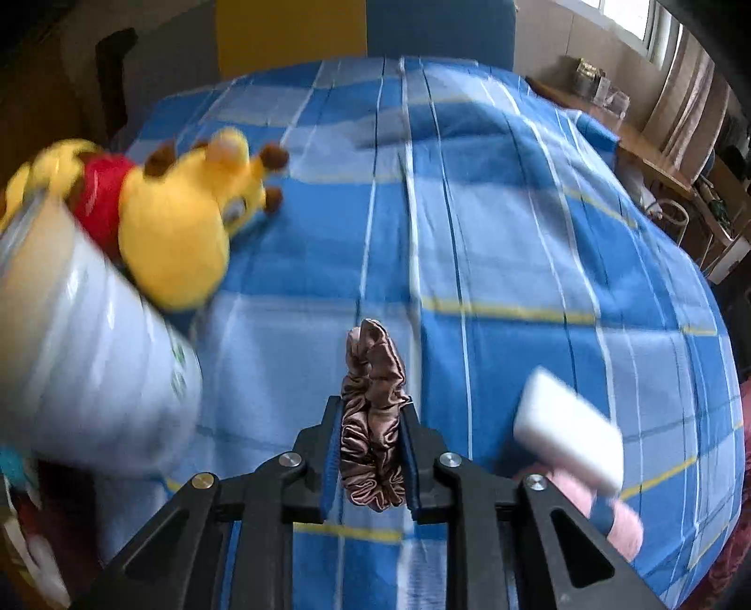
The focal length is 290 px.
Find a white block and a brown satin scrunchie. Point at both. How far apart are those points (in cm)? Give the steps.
White block: at (568, 432), depth ≈ 13.1 cm
Brown satin scrunchie: at (373, 418), depth ≈ 10.5 cm
Gap across the image ≈ 11.9 cm
Depth gap = 13.1 - 10.5 = 2.6 cm
Total distance = √(gap across the image² + depth gap²) = √(11.9² + 2.6²) = 12.2 cm
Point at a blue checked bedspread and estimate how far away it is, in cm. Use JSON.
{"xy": [493, 225], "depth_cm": 24.1}
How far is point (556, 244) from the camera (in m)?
0.233
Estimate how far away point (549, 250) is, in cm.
22.9
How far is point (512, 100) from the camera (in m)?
0.304
